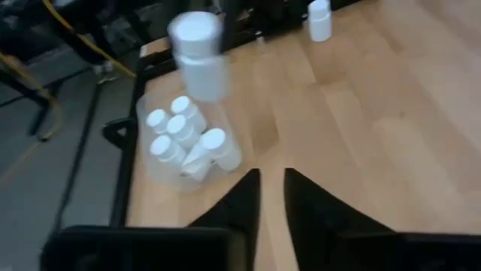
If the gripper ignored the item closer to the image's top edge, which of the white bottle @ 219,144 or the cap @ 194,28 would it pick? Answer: The white bottle
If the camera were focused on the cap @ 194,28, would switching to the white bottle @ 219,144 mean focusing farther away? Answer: Yes
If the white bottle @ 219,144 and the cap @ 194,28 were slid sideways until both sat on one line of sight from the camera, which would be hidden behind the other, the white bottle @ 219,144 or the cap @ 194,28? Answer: The white bottle
